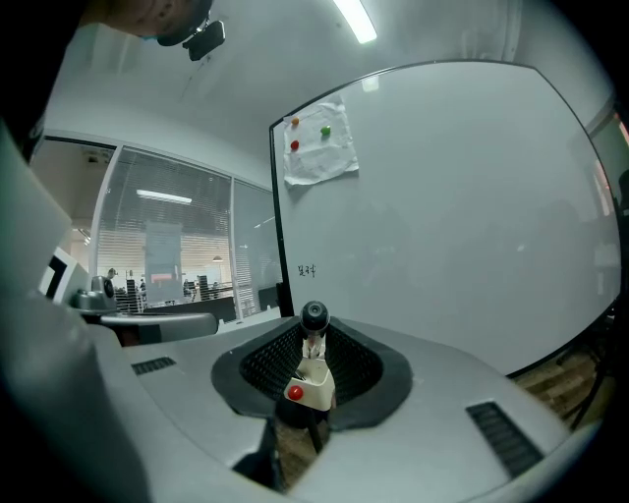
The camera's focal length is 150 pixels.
**Question:** hey which is further back, point column 349, row 226 or point column 198, row 265
Answer in JSON.
**Answer:** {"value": "point column 198, row 265"}

**Question:** hey which is further back, point column 390, row 198 or point column 231, row 239
Answer in JSON.
**Answer:** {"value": "point column 231, row 239"}

**Question:** hey which is further back, point column 258, row 273 or point column 227, row 302
Answer in JSON.
**Answer:** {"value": "point column 258, row 273"}

**Question:** Estimate how far from the lens point column 416, row 206 is. [mm] Answer in JSON.
**Answer:** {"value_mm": 249}

**Question:** How far is point column 349, row 226 away from point column 227, row 302? [mm] Answer in JSON.
**Answer:** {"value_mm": 1479}

